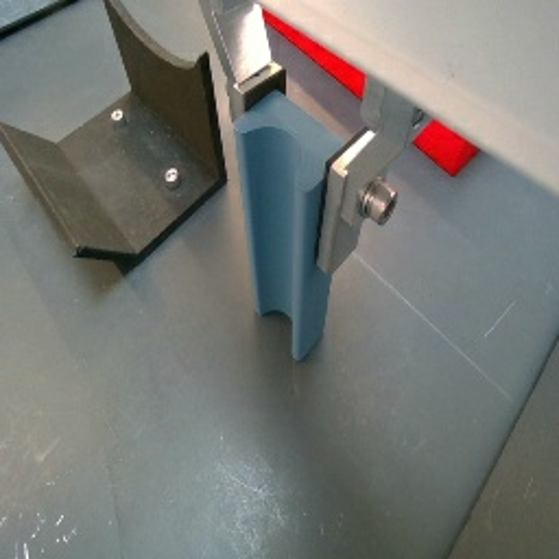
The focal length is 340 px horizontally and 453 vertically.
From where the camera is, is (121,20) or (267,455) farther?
(121,20)

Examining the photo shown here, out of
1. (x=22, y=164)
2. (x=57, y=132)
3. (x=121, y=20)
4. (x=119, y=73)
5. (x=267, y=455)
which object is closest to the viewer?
(x=267, y=455)

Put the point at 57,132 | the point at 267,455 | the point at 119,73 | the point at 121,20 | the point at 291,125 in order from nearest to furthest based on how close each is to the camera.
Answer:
the point at 291,125, the point at 267,455, the point at 121,20, the point at 57,132, the point at 119,73

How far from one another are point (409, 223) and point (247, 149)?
0.472ft

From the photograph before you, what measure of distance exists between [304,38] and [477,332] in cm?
24.2

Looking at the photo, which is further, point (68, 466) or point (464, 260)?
point (464, 260)

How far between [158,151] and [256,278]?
0.430 ft

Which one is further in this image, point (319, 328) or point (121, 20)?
point (121, 20)

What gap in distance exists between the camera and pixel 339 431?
6.96 inches

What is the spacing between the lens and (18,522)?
0.537ft

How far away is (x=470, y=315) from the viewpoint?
0.663ft

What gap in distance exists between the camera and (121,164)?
0.255 meters

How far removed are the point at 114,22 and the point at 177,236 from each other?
134mm

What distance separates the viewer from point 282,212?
0.151 meters

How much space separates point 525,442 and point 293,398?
0.363 feet

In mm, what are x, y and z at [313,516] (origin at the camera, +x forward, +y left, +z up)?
(161, -19, -83)

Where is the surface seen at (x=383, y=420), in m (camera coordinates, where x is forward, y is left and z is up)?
(0.178, -0.058, -0.054)

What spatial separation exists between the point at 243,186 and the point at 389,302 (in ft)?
0.367

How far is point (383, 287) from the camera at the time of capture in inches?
8.36

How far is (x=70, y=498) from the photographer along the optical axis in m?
0.167

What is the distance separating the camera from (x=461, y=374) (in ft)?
0.614

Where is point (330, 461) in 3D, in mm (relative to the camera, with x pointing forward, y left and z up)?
(171, -29, -68)

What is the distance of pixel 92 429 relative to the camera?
0.181 meters
